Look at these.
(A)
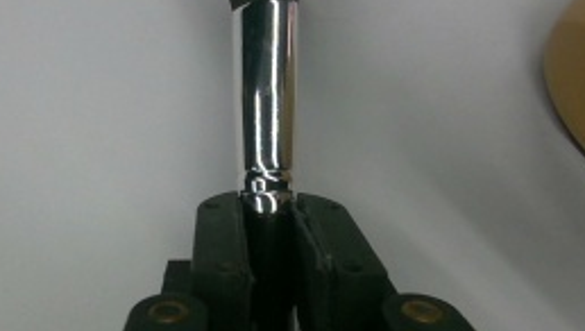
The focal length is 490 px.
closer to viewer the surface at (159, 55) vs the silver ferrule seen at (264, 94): The silver ferrule seen at (264, 94)
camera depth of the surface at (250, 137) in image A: 9 cm
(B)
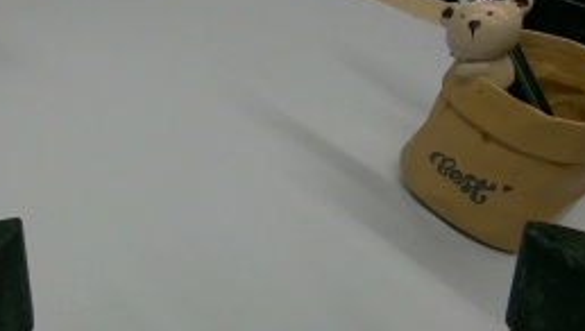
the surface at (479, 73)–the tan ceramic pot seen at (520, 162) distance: 4 cm
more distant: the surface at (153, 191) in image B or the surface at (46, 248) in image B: The surface at (153, 191) in image B
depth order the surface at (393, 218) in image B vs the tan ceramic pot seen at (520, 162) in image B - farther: The surface at (393, 218) in image B
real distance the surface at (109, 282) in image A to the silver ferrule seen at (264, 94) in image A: 7 cm
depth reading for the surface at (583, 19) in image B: 195 cm
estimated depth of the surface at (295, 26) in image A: 9 cm
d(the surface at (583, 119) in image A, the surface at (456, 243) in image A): 4 cm
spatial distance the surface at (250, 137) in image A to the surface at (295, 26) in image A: 2 cm
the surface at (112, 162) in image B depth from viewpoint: 27 cm
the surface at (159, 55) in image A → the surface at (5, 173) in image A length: 5 cm
